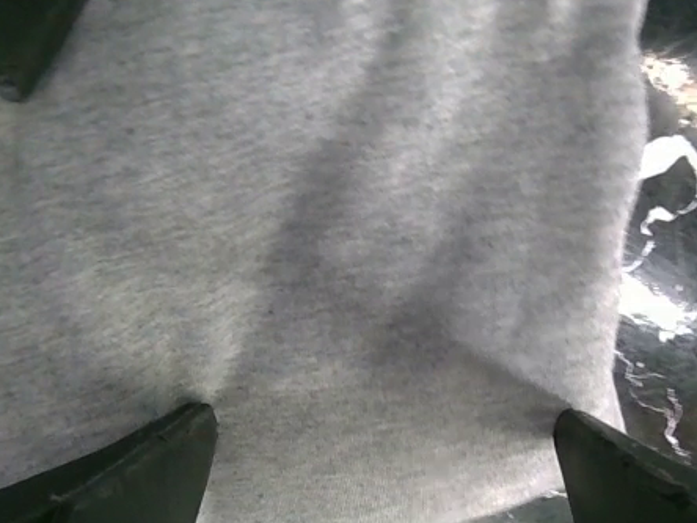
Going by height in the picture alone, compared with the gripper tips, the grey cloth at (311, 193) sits higher.
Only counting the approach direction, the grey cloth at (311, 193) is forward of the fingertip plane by 2.1 cm.
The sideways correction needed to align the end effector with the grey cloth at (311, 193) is 1.3 cm left.
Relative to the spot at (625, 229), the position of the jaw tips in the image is lower.
